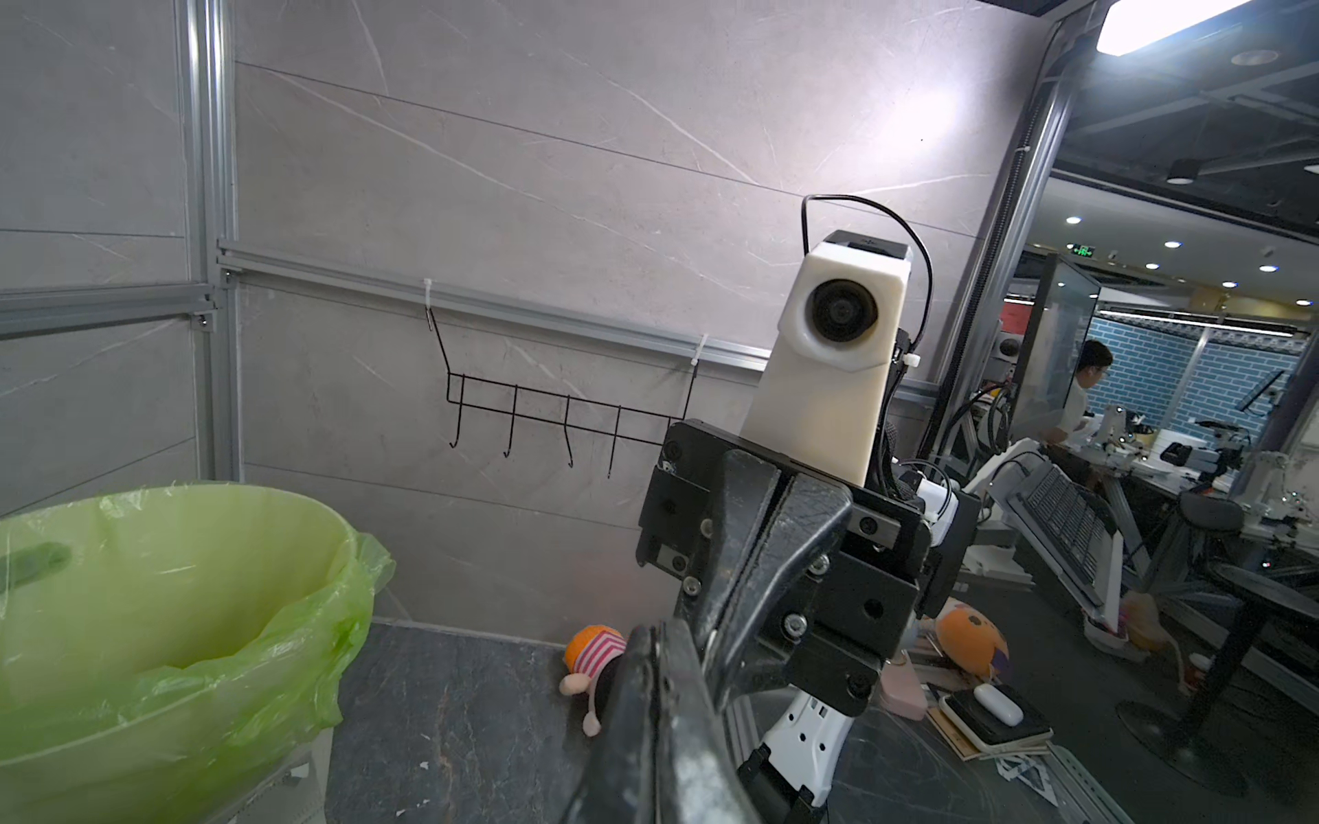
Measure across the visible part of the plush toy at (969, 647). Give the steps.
Real size: about 9.5 cm
Opposite edges: (958, 665), (988, 620)
Size in pixels = sqrt((988 - 958)^2 + (665 - 620)^2) = 54 px
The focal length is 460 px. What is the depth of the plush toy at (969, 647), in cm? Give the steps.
Depth = focal length * real size / size in pixels = 460 * 9.5 / 54 = 80.9 cm
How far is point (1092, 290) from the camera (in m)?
0.595
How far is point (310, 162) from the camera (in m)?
0.603
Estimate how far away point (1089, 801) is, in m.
0.659
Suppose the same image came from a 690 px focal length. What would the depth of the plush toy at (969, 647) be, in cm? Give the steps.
Depth = focal length * real size / size in pixels = 690 * 9.5 / 54 = 121.4 cm
